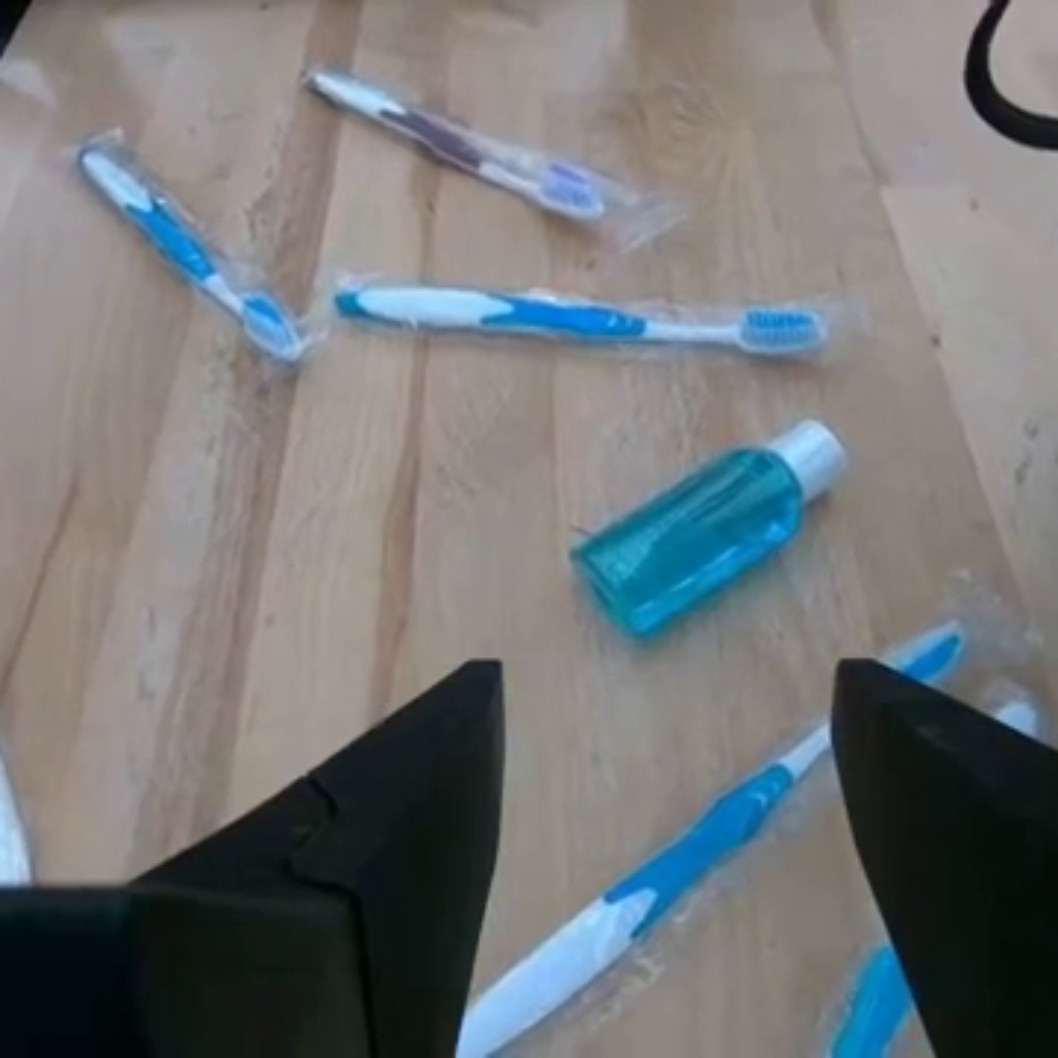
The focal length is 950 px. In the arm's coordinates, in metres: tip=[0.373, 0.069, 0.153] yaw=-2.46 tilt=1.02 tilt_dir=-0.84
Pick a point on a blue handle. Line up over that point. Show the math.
Blue handle: pixel (733, 821)
Going straight down, the gripper lands at: (663, 989)
Error right in the picture ≈ 0.020 m
Error up in the picture ≈ 0.039 m
Picture right, in the arm's axes = (cos(yaw), sin(yaw)) = (cos(-2.46), sin(-2.46)) = (-0.777, -0.630)
Picture up, in the arm's axes = (-sin(yaw), cos(yaw)) = (0.630, -0.777)
Move = error right * picture right + error up * picture up = 0.020 * (-0.777, -0.630) + 0.039 * (0.630, -0.777) = (0.009, -0.043) m
Target = tip + move = (0.373, 0.069) + (0.009, -0.043) = (0.382, 0.026) m
Distance to move = sqrt(0.009^2 + (-0.043)^2) = 0.044 m
Lined up to begin with (within 0.02 m)? 0.044 >= 0.02, so no
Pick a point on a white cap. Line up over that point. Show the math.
White cap: pixel (812, 451)
Going straight down, the gripper lands at: (663, 989)
Error right in the picture ≈ 0.053 m
Error up in the picture ≈ 0.148 m
Picture right, in the arm's axes = (cos(yaw), sin(yaw)) = (cos(-2.46), sin(-2.46)) = (-0.777, -0.630)
Picture up, in the arm's axes = (-sin(yaw), cos(yaw)) = (0.630, -0.777)
Move = error right * picture right + error up * picture up = 0.053 * (-0.777, -0.630) + 0.148 * (0.630, -0.777) = (0.052, -0.148) m
Target = tip + move = (0.373, 0.069) + (0.052, -0.148) = (0.425, -0.079) m
Distance to move = sqrt(0.052^2 + (-0.148)^2) = 0.157 m
Lined up to begin with (within 0.02 m)? 0.157 >= 0.02, so no
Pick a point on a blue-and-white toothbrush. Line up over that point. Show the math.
Blue-and-white toothbrush: pixel (107, 163)
Going straight down, the gripper lands at: (663, 989)
Error right in the picture ≈ -0.227 m
Error up in the picture ≈ 0.327 m
Picture right, in the arm's axes = (cos(yaw), sin(yaw)) = (cos(-2.46), sin(-2.46)) = (-0.777, -0.630)
Picture up, in the arm's axes = (-sin(yaw), cos(yaw)) = (0.630, -0.777)
Move = error right * picture right + error up * picture up = -0.227 * (-0.777, -0.630) + 0.327 * (0.630, -0.777) = (0.382, -0.111) m
Target = tip + move = (0.373, 0.069) + (0.382, -0.111) = (0.755, -0.042) m
Distance to move = sqrt(0.382^2 + (-0.111)^2) = 0.398 m
Lined up to begin with (within 0.02 m)? 0.398 >= 0.02, so no
